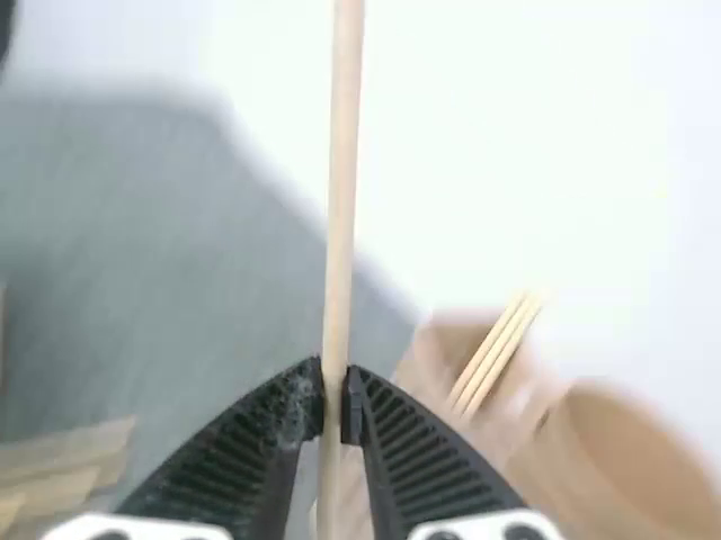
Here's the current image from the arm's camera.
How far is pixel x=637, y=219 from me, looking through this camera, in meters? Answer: 0.402 meters.
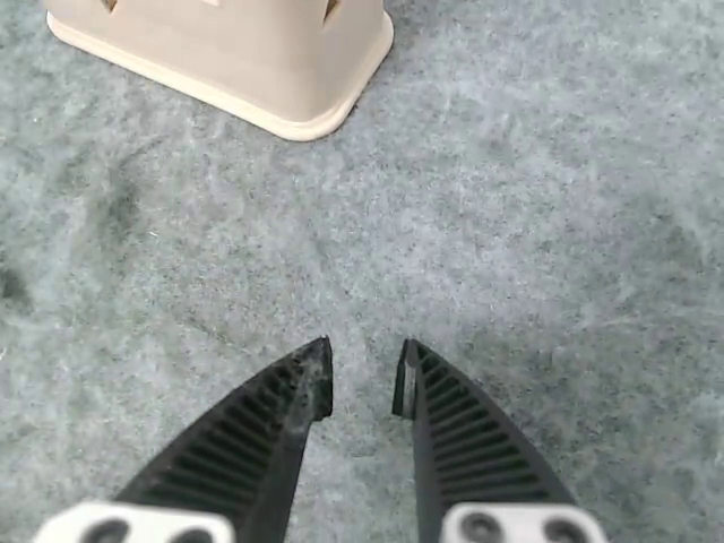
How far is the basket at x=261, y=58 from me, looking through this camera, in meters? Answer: 0.164 meters.
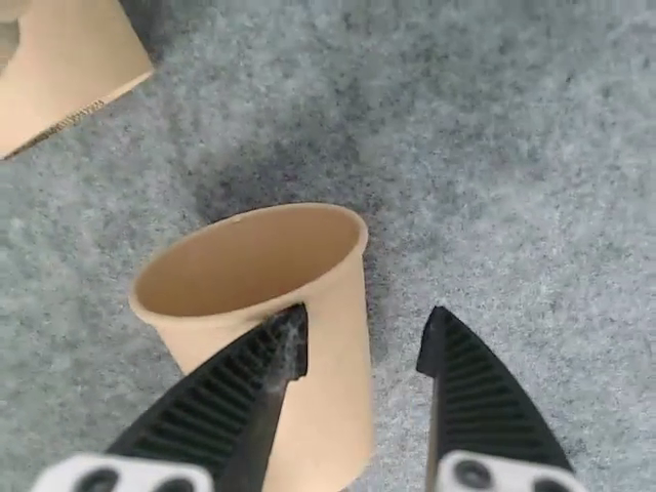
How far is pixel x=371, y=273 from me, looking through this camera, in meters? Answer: 0.188 meters.
